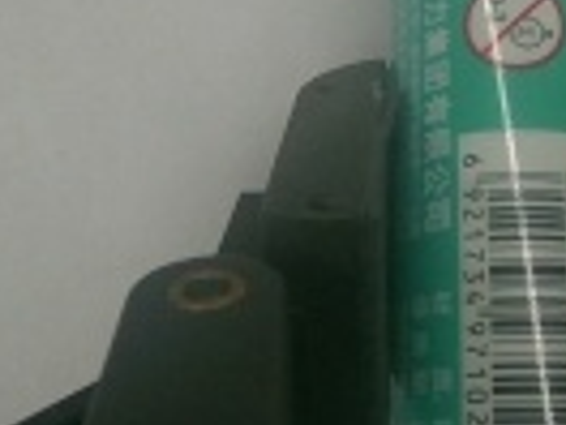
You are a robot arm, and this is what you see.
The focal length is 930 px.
Operator: how far away is the green-and-white glue stick at (508, 216) from the camera in this shot
Answer in cm. Roughly is fine. Number only.
Robot: 8
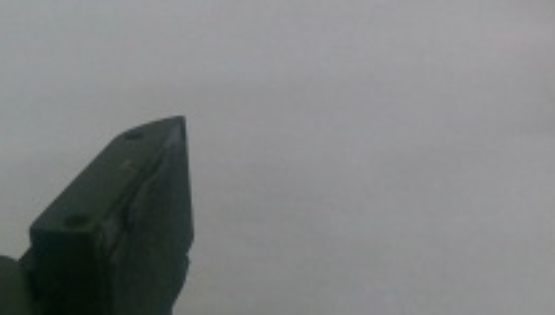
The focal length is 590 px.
Operator: how far away is the surface at (308, 111) from the camera in this shot
Answer in cm. Roughly is fine. Number only.
Robot: 17
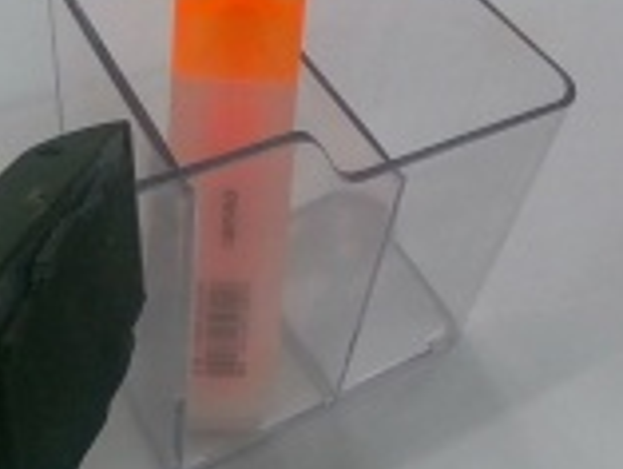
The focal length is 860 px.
Operator: how far away is the surface at (537, 459) from the camera in this shot
Answer in cm. Roughly is fine. Number only.
Robot: 21
